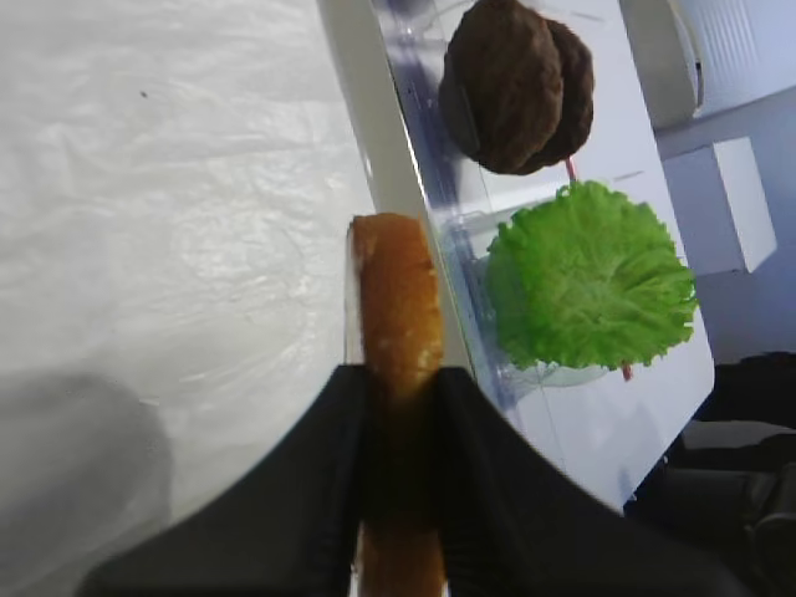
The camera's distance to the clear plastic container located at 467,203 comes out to 38.1 cm.
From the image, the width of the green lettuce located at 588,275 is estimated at 10.8 cm.
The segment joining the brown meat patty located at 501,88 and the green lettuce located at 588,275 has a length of 11.1 cm.
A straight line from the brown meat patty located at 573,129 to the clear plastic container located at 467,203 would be 8.0 cm long.
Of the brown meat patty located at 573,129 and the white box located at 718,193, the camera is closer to the brown meat patty.
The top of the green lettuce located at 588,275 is 10.9 cm above the tabletop.
